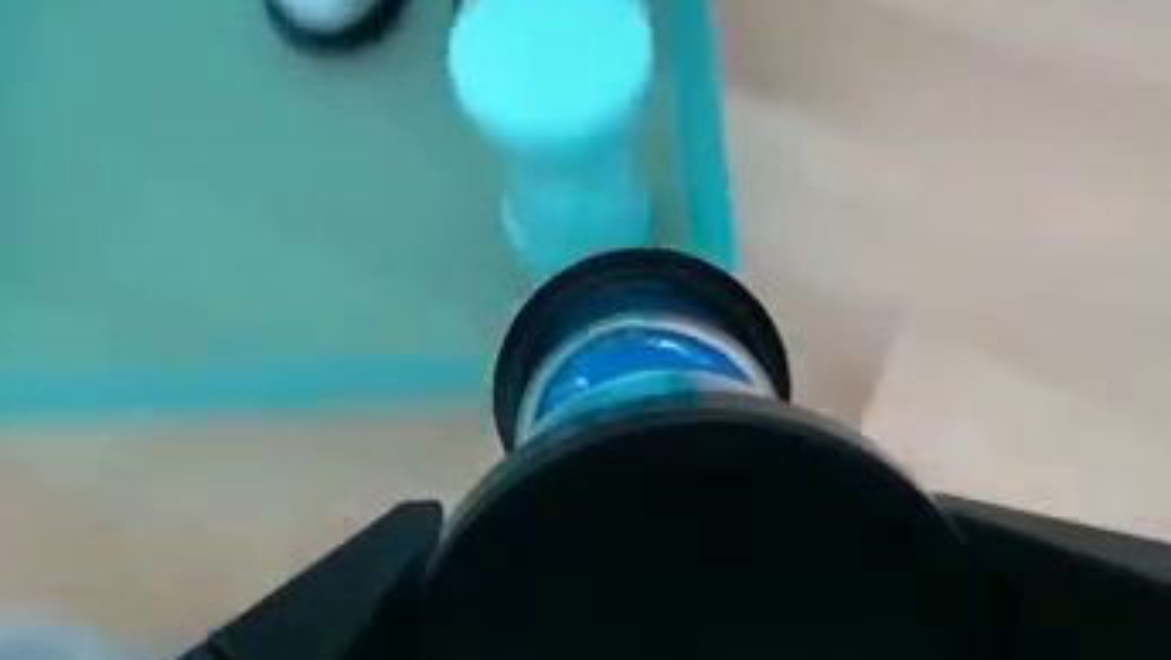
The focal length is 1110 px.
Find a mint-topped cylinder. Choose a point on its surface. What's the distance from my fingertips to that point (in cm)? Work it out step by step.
Where the fingertips would meet: at (693, 553), depth ≈ 10.9 cm
Mint-topped cylinder: at (559, 69), depth ≈ 23.4 cm
Ahead = object depth - fingertip depth = 23.4 - 10.9 = 12.5 cm
Right of the fingertips ≈ -1.6 cm
Down from the fingertips ≈ -8.1 cm
Straight-line distance = √(ahead² + right² + down²) = √(12.5² + (-1.6)² + (-8.1)²) = 15.0 cm
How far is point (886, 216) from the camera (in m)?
0.326
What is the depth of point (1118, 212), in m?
0.322
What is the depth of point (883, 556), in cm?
8.4
